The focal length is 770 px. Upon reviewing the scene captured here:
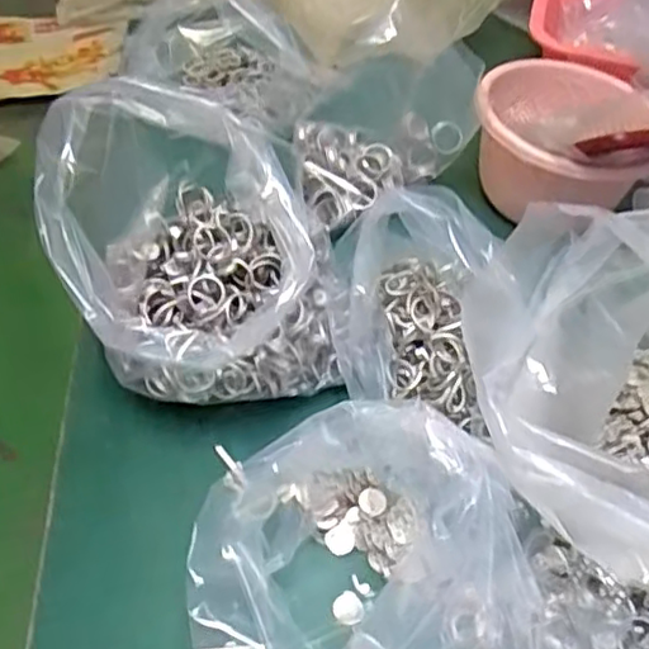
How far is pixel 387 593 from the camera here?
396 mm

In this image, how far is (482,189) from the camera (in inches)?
25.20

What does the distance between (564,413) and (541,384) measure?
0.018m

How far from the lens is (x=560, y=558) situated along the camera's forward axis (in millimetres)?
400

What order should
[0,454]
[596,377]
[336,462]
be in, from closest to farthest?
1. [596,377]
2. [336,462]
3. [0,454]

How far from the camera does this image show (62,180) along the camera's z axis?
381 mm

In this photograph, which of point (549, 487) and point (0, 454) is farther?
point (0, 454)

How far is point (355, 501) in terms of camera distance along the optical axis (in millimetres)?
423

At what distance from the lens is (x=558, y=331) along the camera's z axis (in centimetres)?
38.5

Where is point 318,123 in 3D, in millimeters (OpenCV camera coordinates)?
(-4, -154, 591)

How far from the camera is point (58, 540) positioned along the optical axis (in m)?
0.396

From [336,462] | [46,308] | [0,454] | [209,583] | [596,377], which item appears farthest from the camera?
[46,308]

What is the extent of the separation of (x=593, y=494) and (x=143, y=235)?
29.0cm

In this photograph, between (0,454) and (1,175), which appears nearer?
(0,454)

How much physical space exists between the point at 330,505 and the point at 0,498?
94.6cm

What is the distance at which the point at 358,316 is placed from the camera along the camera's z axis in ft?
1.553

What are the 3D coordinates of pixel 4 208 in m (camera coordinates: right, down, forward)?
(-0.583, -0.211, 1.419)

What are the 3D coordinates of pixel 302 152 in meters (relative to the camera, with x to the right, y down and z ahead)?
(-0.017, -0.129, 0.578)

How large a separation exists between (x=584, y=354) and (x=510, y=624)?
140mm

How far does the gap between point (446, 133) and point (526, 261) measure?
0.799 ft

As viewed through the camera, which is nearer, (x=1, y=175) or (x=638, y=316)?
(x=638, y=316)

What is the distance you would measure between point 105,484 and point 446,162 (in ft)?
1.176

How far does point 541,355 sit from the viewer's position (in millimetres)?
389
